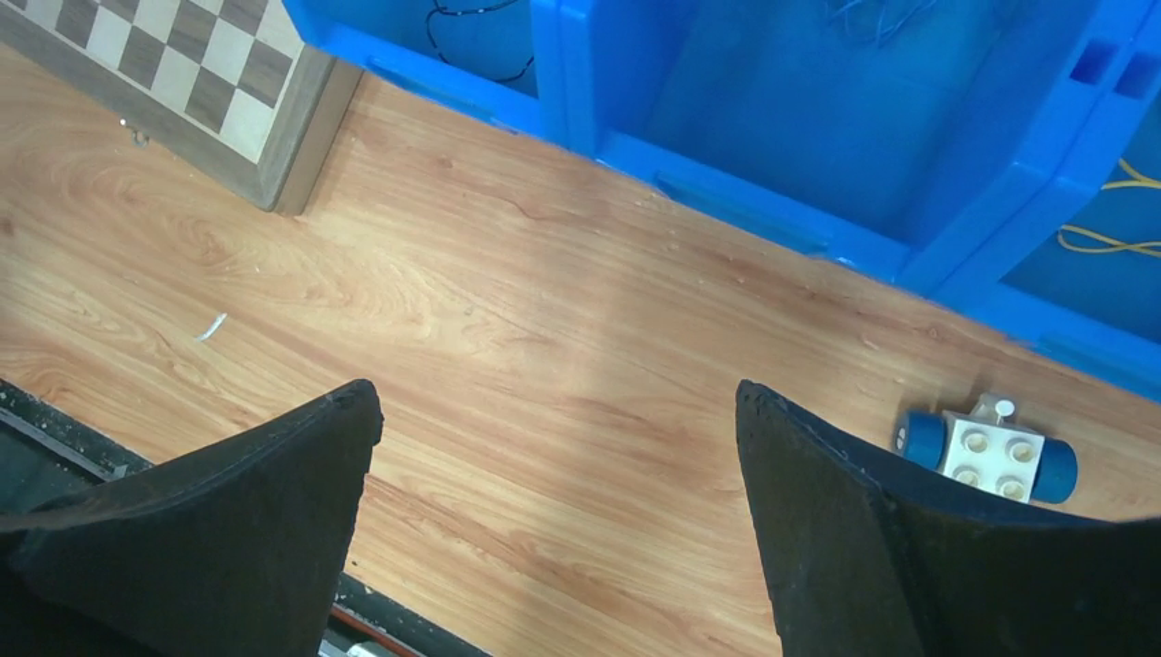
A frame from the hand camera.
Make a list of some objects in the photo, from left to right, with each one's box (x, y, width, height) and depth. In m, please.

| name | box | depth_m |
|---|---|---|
| wooden chessboard | [0, 0, 360, 214] | 0.340 |
| blue plastic bin | [283, 0, 282, 142] | 0.313 |
| blue plastic bin | [560, 0, 594, 292] | 0.274 |
| blue plastic bin | [935, 7, 226, 394] | 0.244 |

